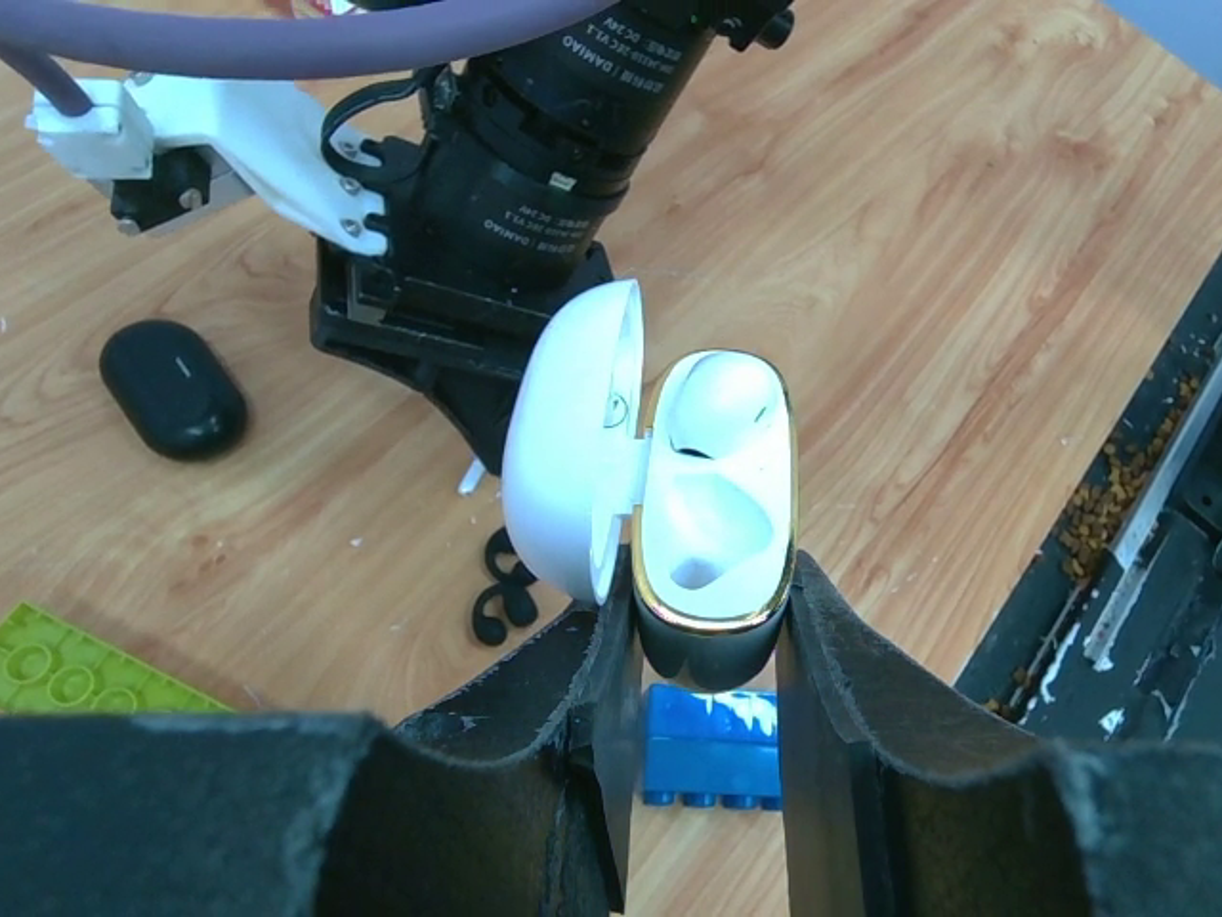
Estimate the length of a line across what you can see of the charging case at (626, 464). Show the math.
Physical span ~ 4.3 cm
Endpoints: (518, 399), (794, 566)
Span in pixels = sqrt((794 - 518)**2 + (566 - 399)**2) = 323 px
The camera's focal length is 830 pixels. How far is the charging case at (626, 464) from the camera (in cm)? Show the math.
Distance from the camera = focal length * physical span / span in pixels = 830 * 4.3 / 323 = 11.0 cm
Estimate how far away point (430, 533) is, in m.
0.349
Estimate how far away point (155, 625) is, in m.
0.311
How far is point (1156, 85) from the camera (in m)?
0.597
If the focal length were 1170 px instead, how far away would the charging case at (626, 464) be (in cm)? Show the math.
Distance from the camera = focal length * physical span / span in pixels = 1170 * 4.3 / 323 = 15.6 cm
